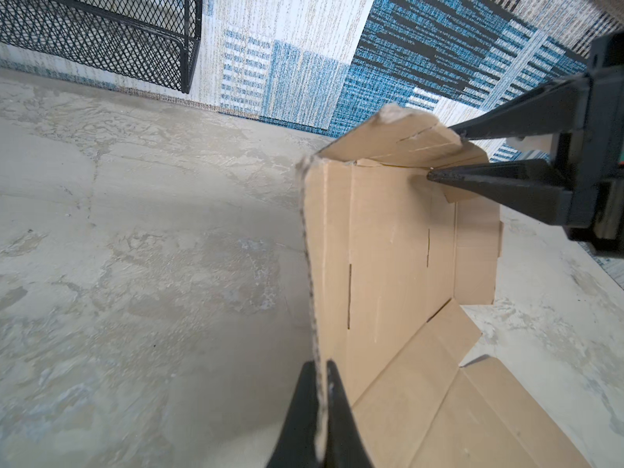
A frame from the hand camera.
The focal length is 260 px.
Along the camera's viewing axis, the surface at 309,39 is 15.2in out.
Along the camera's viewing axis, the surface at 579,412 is 11.1in out.
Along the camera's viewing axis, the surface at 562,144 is 6.0in out.
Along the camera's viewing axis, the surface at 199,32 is 12.5in out.
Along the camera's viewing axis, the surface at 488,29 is 17.0in out.
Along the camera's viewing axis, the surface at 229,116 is 15.8in out.
